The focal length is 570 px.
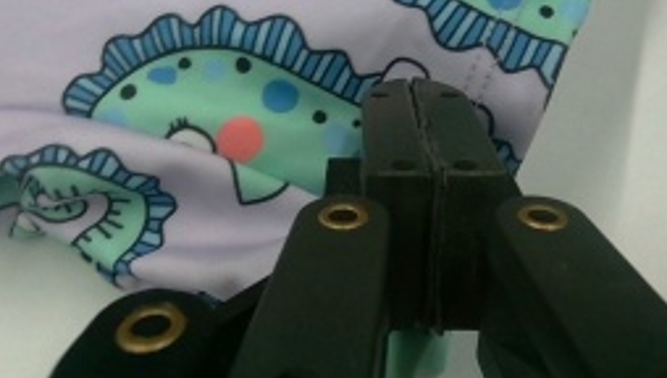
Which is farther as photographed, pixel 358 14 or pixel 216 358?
pixel 358 14

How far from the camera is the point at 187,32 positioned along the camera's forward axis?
0.112 metres

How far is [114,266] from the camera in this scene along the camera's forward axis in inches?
3.89

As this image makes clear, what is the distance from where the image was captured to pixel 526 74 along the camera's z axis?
9.9 cm

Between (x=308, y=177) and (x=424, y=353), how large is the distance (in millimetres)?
36

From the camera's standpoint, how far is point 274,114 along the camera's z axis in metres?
0.102

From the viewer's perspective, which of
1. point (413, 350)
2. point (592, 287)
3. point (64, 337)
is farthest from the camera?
point (64, 337)

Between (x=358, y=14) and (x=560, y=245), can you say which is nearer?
(x=560, y=245)

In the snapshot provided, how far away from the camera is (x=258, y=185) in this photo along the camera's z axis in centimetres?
10.0

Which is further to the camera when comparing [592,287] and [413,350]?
[413,350]

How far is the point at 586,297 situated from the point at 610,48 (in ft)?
0.316

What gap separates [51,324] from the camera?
4.71 inches

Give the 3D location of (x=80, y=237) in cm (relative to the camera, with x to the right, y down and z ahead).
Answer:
(-4.3, 0.8, 10.0)

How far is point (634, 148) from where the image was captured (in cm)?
12.1

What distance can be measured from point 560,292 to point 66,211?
81mm

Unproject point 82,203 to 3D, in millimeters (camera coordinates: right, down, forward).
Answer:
(-42, 2, 100)

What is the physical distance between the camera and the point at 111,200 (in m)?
0.099

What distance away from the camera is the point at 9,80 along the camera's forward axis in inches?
3.94

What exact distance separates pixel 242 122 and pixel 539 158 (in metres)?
0.065

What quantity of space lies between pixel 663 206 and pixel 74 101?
0.377 feet

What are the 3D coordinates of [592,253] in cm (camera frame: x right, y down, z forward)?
(3.1, 0.8, 6.7)

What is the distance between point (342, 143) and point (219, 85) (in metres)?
0.027

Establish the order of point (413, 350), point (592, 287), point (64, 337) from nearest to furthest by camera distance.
point (592, 287) < point (413, 350) < point (64, 337)
